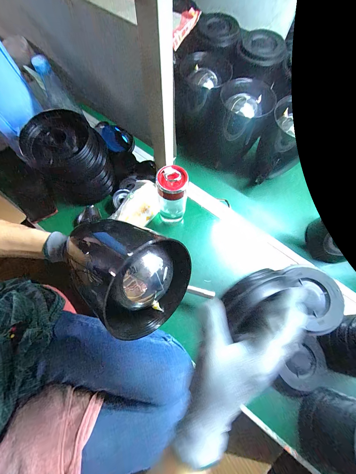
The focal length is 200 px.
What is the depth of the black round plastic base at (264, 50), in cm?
53.9
